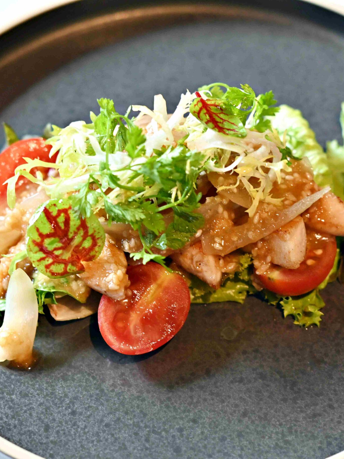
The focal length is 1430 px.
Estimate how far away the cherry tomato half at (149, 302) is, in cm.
47.4
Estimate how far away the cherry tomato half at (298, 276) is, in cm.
48.4
